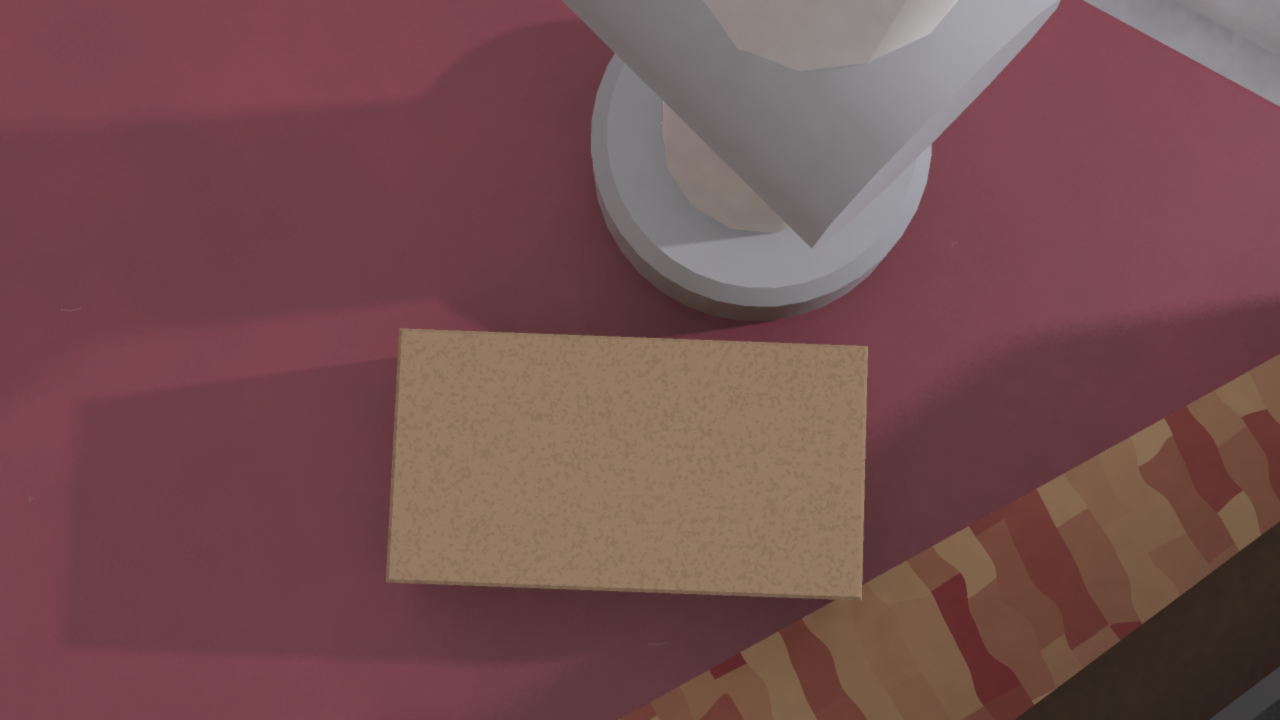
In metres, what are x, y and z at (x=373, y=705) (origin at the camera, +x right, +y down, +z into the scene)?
(-0.068, 0.088, 0.474)

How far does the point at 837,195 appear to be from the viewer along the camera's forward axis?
32.3cm

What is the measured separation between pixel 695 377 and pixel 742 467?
24mm

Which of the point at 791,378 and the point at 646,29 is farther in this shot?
the point at 791,378

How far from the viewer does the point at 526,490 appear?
429 mm

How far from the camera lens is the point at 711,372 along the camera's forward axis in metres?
0.432

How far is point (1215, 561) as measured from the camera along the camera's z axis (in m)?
0.478

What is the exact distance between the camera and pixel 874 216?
453mm

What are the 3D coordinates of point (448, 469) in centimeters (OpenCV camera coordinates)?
(-4.4, 2.5, 42.9)

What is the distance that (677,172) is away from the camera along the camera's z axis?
44.3cm

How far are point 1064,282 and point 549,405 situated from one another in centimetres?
14.6

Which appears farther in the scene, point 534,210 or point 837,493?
point 534,210

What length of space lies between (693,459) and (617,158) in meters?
0.078

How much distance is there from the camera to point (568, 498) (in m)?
0.429

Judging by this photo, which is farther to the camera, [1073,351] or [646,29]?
[1073,351]

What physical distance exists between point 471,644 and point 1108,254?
0.638ft

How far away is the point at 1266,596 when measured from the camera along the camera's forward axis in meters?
0.415
